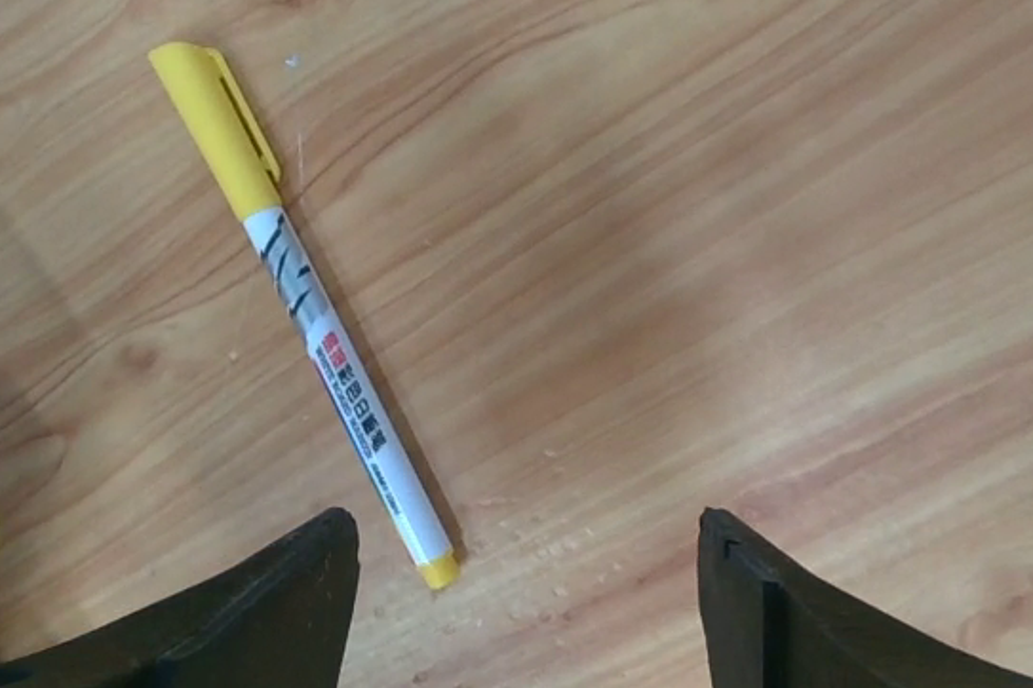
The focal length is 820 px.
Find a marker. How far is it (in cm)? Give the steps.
Location: (194, 73)
Endpoints: (178, 43), (458, 575)
Size in the image = √((458 − 178)² + (575 − 43)²) = 601 px
Real size ≈ 13.9 cm
Depth = focal length × real size ÷ size in the image = 820 × 13.9 ÷ 601 = 19.0 cm
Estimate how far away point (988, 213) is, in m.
0.186
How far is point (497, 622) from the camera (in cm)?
21.4
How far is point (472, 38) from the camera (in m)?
0.186
